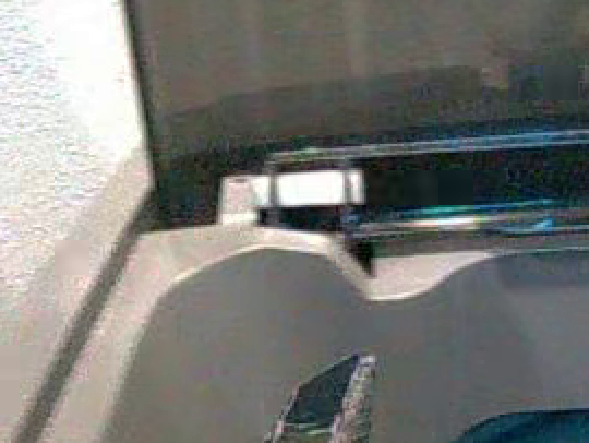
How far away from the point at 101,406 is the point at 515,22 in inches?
6.62

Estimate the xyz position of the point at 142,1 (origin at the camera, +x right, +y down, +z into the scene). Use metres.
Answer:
(-0.045, -0.067, 0.283)

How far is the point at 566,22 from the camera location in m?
0.274

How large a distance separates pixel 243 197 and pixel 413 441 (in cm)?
10.4

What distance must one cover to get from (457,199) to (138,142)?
10.5 centimetres

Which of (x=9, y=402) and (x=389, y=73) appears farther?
(x=389, y=73)

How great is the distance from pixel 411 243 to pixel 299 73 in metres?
0.065

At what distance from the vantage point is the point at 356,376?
0.102m

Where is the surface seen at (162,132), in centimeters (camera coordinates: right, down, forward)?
(-4.2, -2.9, 29.8)

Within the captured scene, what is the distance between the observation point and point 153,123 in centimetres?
29.7

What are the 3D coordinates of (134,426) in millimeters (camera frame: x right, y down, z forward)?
(-39, 50, 221)

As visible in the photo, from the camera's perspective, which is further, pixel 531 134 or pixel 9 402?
pixel 531 134

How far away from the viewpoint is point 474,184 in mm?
286

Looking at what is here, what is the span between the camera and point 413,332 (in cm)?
28.2

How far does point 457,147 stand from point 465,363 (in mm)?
72

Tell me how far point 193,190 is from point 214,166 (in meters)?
0.011

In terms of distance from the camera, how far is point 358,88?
289mm

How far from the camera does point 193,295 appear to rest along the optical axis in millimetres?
261

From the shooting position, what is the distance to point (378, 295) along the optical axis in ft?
0.905

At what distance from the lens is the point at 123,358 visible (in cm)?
22.4
